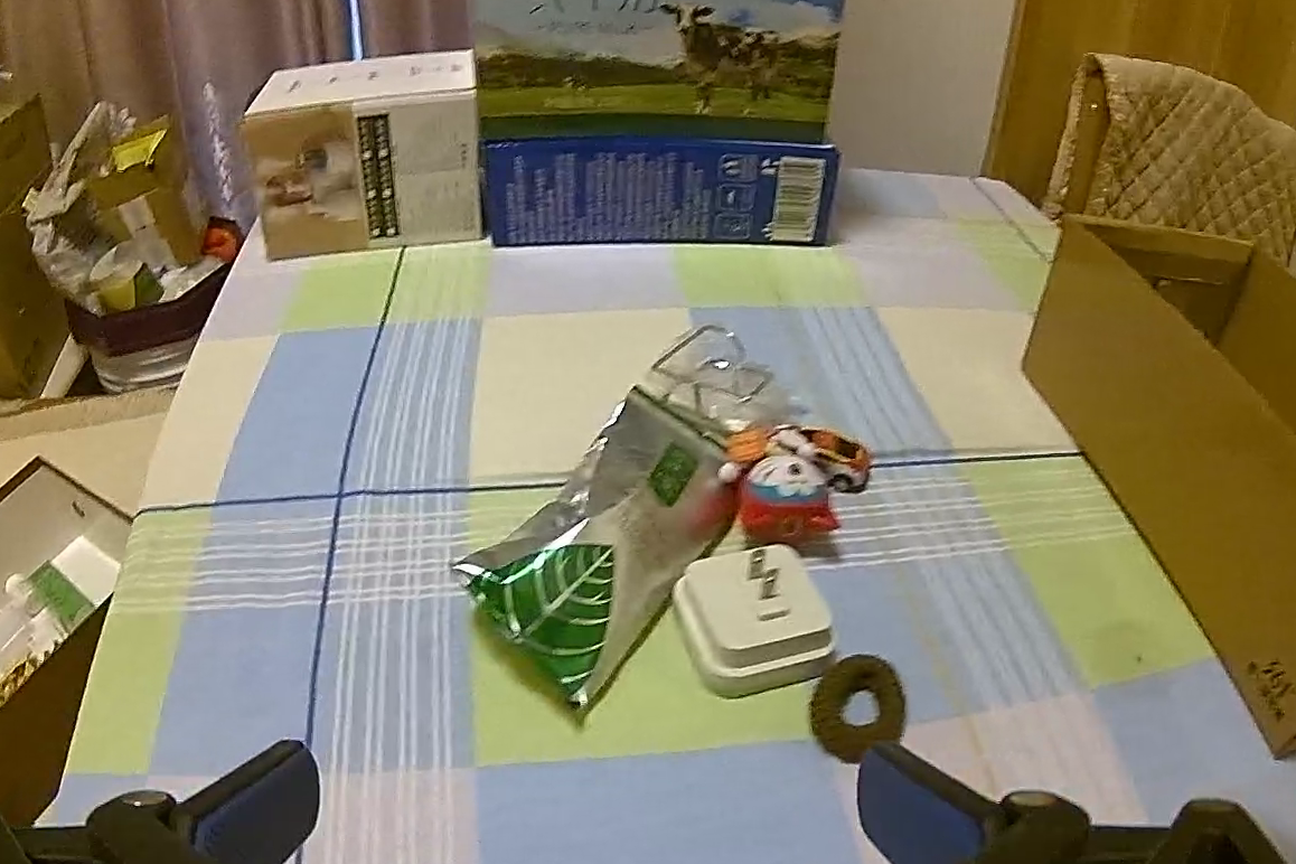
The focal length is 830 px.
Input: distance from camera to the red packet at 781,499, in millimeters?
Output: ~402 millimeters
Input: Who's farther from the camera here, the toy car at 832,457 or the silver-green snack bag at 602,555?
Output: the toy car
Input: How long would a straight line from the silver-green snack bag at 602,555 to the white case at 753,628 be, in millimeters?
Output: ~73 millimeters
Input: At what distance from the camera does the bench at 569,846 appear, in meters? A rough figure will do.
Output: ~0.31 meters
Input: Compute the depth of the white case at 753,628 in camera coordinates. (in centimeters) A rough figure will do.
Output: ~35 centimeters
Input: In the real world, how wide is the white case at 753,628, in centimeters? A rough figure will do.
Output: ~7 centimeters
